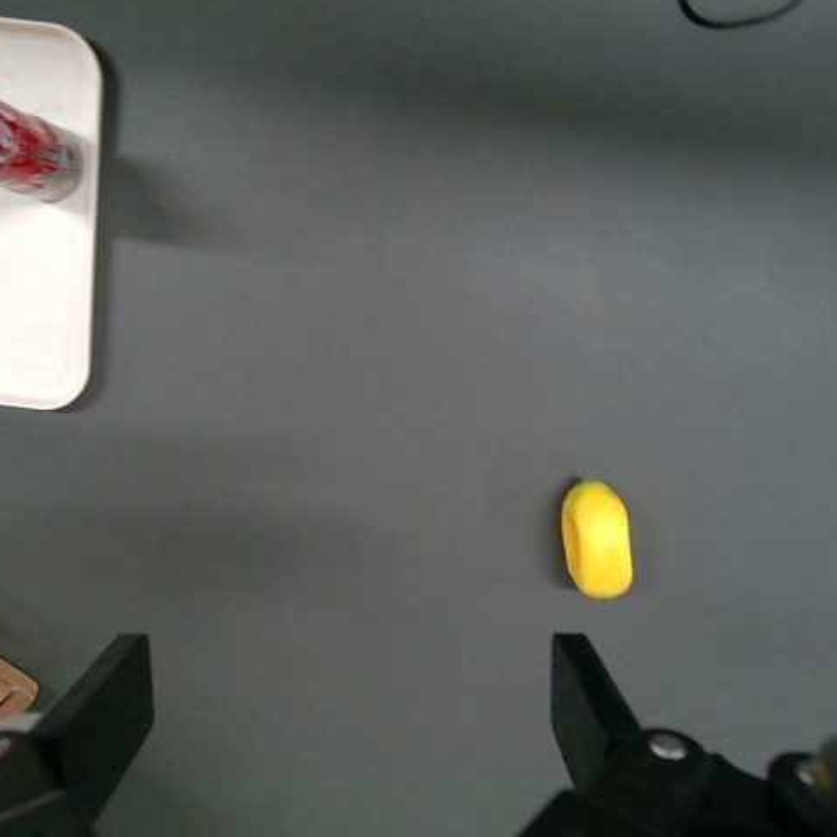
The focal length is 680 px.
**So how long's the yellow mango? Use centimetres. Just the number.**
8.3

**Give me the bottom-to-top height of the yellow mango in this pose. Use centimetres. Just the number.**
5.2

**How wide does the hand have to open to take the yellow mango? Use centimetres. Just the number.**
4.4

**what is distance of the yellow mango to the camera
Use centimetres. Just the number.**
46.3

